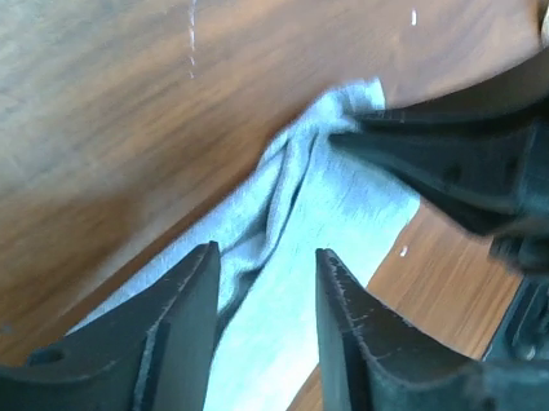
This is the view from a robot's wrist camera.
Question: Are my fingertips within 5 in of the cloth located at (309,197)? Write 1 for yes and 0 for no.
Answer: 1

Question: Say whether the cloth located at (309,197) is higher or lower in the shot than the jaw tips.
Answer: higher

